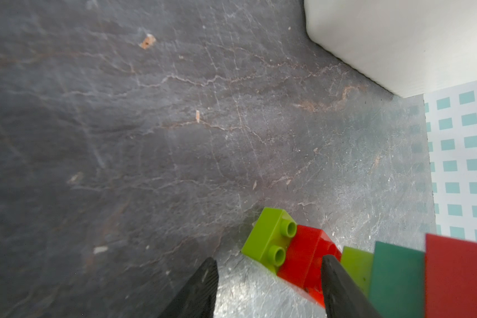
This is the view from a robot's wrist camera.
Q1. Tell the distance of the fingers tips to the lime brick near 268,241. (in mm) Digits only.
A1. 14

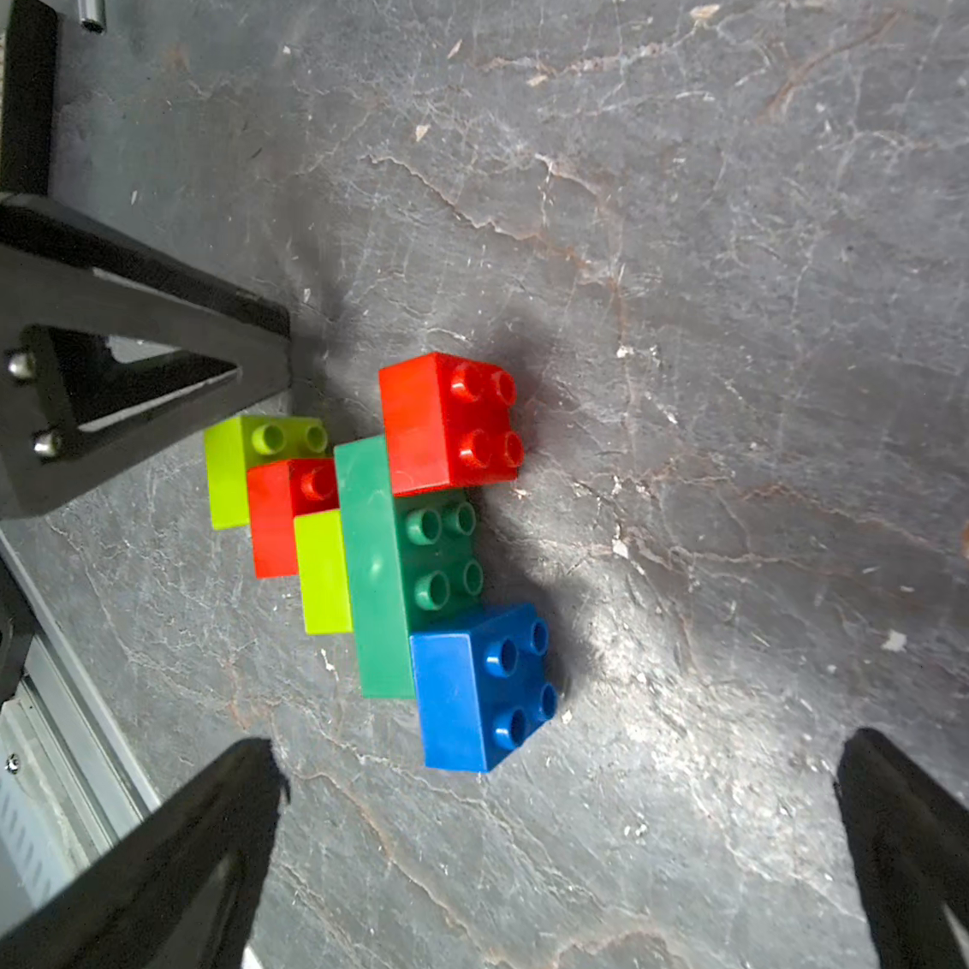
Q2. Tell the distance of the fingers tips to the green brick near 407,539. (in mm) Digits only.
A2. 74

